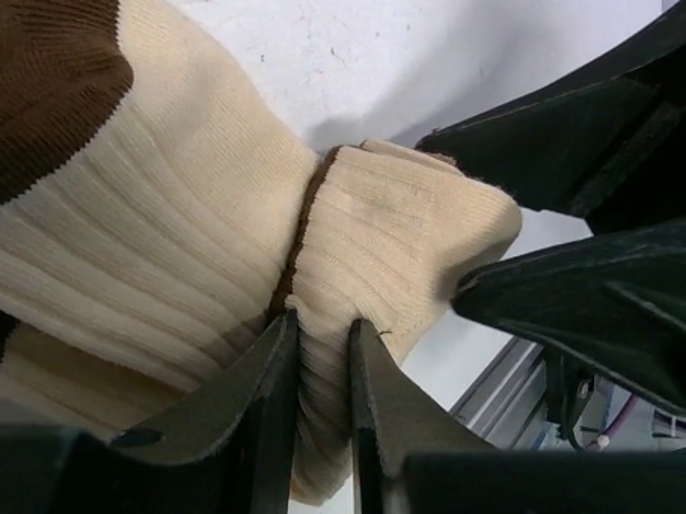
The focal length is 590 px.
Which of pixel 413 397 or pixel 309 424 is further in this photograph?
pixel 309 424

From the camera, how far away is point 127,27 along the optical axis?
0.110 m

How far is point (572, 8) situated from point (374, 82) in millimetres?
202

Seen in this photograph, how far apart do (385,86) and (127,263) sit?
114 millimetres

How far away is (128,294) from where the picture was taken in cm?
11.4

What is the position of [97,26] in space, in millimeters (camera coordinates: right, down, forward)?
(-43, -40, 103)

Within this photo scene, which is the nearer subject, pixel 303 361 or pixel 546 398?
pixel 303 361

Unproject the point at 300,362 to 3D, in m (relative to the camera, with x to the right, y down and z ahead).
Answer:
(-0.010, 0.025, 0.140)

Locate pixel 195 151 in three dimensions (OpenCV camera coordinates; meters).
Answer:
(-0.031, -0.022, 0.124)

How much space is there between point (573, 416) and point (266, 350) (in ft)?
1.019

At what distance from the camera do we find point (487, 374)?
29.4 centimetres

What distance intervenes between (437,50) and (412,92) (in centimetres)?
2.4

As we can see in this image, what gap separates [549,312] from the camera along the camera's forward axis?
145 millimetres

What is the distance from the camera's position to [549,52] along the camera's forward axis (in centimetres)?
30.9

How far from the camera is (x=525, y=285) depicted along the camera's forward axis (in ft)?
0.451

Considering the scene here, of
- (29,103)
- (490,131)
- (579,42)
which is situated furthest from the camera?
(579,42)

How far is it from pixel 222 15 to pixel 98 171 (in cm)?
5.9

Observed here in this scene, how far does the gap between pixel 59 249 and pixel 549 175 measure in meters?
0.149

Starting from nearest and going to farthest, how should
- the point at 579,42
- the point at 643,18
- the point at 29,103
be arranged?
the point at 29,103 < the point at 579,42 < the point at 643,18

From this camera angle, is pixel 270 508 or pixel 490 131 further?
pixel 490 131

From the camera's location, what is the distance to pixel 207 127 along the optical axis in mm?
127

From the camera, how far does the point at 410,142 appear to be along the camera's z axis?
0.691ft

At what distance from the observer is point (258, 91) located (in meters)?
0.151
